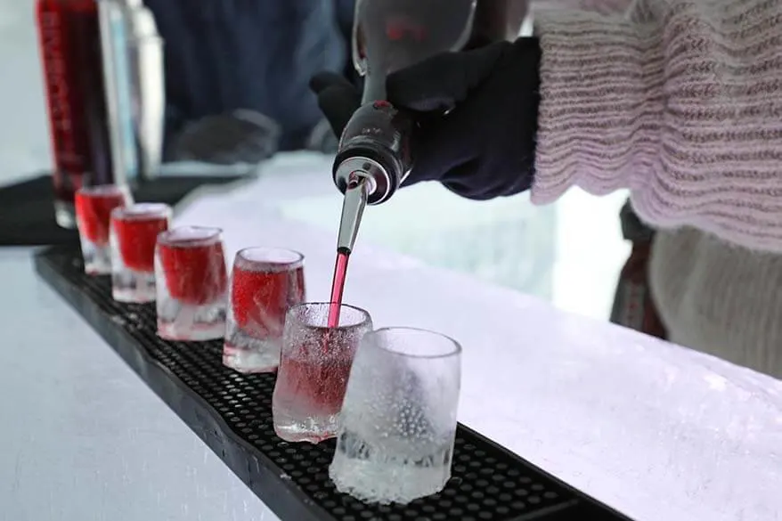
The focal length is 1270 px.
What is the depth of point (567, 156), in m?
0.80
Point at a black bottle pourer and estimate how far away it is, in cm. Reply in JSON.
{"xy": [370, 163], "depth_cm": 67.1}
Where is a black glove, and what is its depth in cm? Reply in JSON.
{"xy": [462, 115], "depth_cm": 77.0}
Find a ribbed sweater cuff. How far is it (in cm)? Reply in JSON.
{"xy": [596, 102], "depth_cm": 77.8}
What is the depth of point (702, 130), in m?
0.75
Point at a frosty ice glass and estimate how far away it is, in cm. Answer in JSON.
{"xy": [398, 417], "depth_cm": 60.6}
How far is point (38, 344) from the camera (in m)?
0.85
